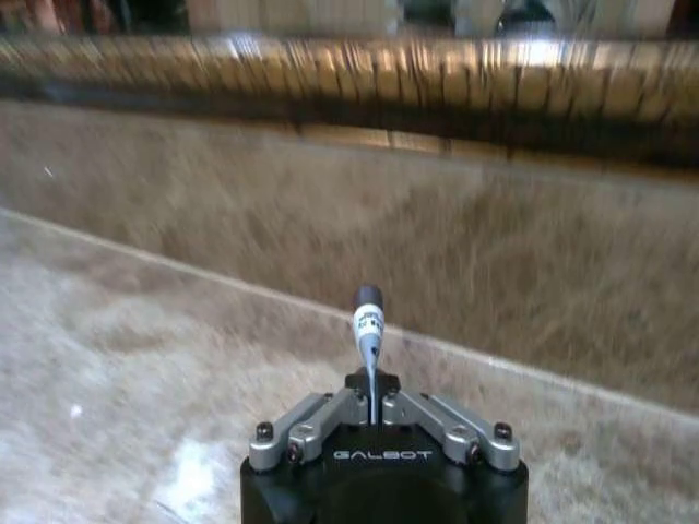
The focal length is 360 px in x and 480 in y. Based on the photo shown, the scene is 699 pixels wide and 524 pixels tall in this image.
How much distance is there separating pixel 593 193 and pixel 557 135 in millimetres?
35

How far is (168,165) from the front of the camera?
1.096 feet

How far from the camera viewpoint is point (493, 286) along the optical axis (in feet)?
0.838

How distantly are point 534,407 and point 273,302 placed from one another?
0.235m

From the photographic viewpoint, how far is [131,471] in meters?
0.252

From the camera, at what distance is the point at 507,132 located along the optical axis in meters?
0.206

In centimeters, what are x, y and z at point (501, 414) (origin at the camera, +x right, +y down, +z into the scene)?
(10.8, 7.8, 25.6)

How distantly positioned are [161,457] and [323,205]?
0.185 metres

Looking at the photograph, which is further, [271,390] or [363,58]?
[271,390]

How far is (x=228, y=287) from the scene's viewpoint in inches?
14.51

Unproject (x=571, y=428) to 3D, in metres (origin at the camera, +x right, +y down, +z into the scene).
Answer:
(0.153, 0.083, 0.245)

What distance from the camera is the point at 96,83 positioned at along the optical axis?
0.309m

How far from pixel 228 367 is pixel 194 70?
179 millimetres

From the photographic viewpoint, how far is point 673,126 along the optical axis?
0.169 meters

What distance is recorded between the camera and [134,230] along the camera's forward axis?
0.404 meters
